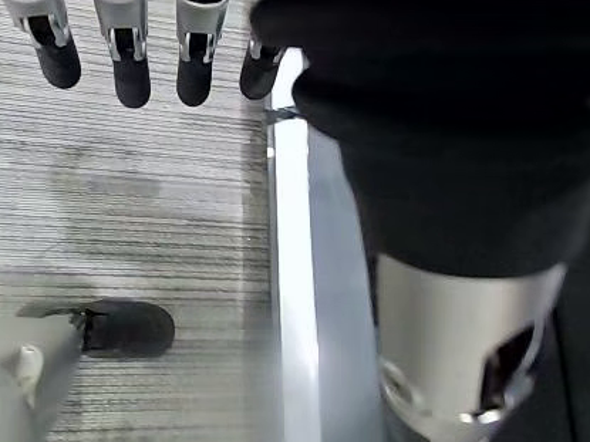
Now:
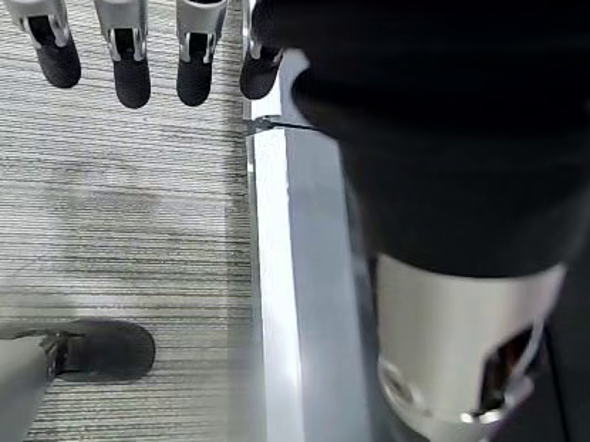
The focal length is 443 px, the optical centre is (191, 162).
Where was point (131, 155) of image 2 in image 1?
[151, 142]
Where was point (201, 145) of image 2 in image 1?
[220, 133]
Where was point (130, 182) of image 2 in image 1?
[150, 169]
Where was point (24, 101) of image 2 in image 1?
[49, 88]
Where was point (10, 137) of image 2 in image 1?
[35, 122]
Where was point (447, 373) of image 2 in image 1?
on the gripper
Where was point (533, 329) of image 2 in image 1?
on the gripper
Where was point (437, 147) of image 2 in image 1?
on the gripper
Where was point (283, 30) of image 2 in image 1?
on the gripper
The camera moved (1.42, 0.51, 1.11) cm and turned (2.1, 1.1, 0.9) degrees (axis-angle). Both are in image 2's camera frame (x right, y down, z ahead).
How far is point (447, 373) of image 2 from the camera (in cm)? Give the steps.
In image 1: it moves with the camera, so can't triangulate
Estimated depth ≈ 7.1 cm
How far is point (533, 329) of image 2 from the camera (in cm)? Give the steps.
In image 1: it moves with the camera, so can't triangulate
Estimated depth ≈ 6.5 cm
